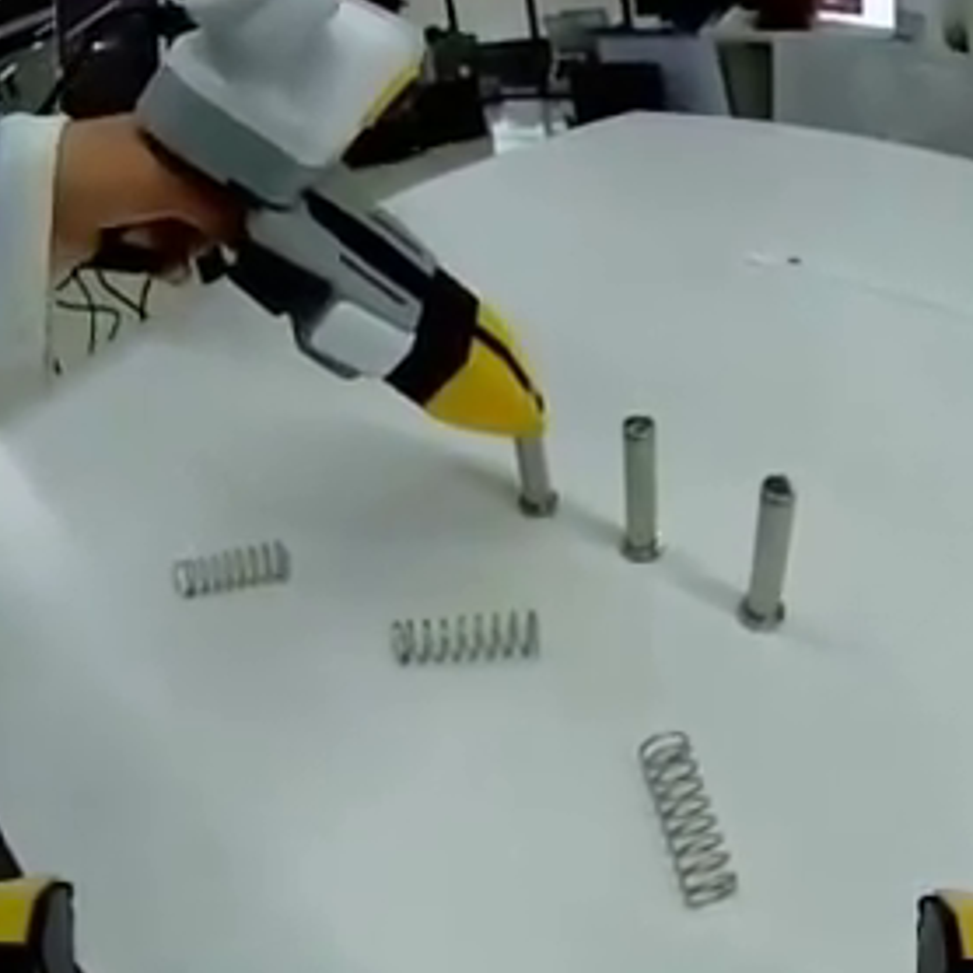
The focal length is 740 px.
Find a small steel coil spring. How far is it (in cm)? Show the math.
Location: (495, 635)
Edge pixels: (393, 643), (536, 633)
Size in the image = sqrt((536 - 393)^2 + (643 - 633)^2) = 143 px
Actual size ≈ 5.3 cm
Depth = focal length * actual size / size in the image = 740 * 5.3 / 143 = 27.4 cm
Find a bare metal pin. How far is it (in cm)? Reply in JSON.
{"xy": [775, 519], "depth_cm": 21.9}
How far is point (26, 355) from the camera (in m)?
0.20
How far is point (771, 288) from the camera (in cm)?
45.5
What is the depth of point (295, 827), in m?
0.22
